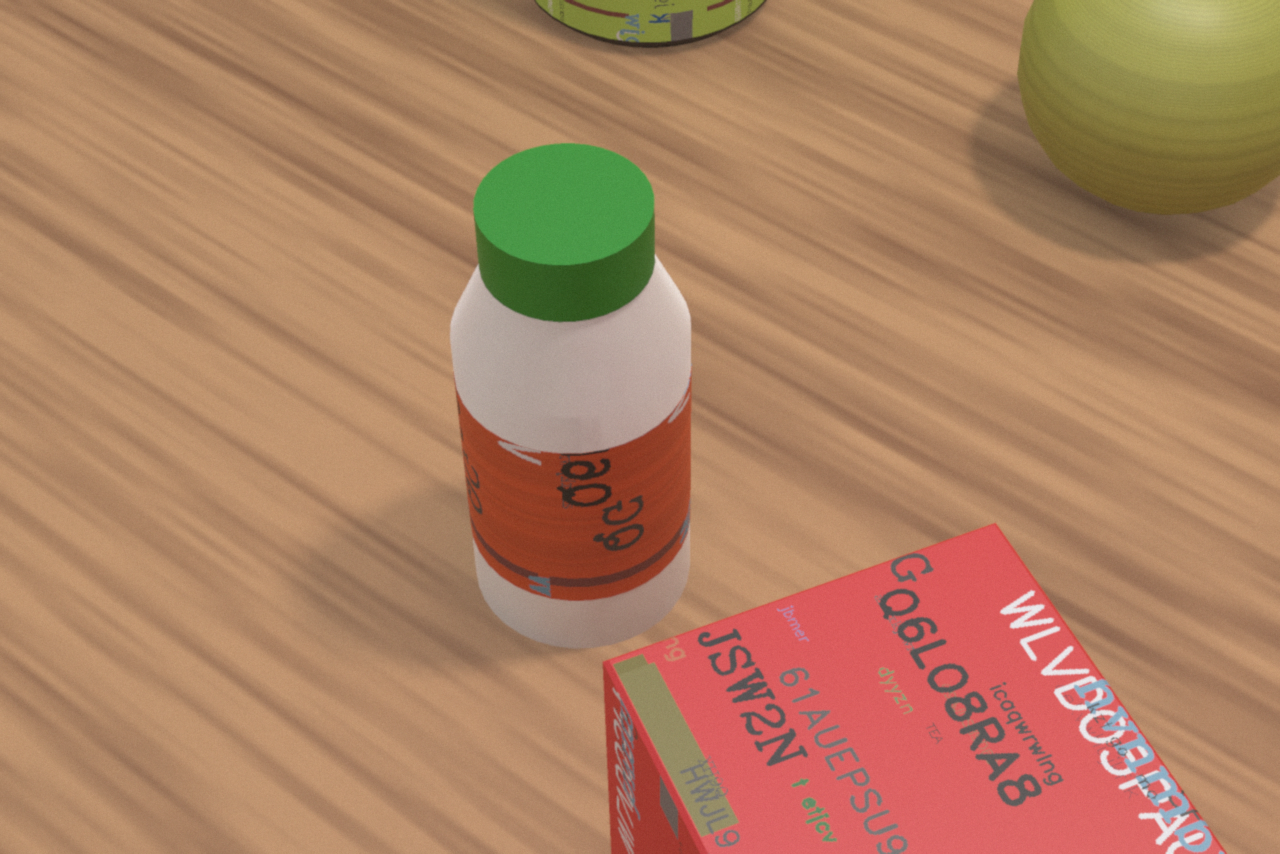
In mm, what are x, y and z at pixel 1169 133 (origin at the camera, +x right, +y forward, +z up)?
(111, 449, 62)

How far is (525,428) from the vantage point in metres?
0.365

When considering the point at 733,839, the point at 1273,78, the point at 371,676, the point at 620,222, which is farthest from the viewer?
the point at 1273,78

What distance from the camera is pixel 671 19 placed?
52.2cm

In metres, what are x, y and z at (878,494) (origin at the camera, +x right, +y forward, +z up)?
(0.048, 0.435, -0.014)

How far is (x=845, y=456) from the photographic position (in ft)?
1.449

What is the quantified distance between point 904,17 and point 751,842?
300mm

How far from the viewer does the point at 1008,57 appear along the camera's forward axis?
1.734 feet

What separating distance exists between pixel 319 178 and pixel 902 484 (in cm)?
16.0

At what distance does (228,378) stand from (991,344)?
6.47 inches

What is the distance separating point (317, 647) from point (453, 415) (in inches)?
2.52

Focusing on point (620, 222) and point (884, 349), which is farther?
point (884, 349)

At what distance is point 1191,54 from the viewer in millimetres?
443

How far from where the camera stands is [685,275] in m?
0.478

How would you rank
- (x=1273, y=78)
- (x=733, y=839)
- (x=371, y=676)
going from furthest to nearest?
(x=1273, y=78)
(x=371, y=676)
(x=733, y=839)

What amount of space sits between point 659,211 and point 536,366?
142mm

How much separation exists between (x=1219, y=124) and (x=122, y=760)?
256 mm

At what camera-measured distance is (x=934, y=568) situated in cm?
32.3

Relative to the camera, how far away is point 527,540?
388mm

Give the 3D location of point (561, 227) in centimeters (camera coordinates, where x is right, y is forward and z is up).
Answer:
(-1.3, 34.9, 3.3)

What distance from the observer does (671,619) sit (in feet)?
1.358

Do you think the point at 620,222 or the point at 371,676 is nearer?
the point at 620,222
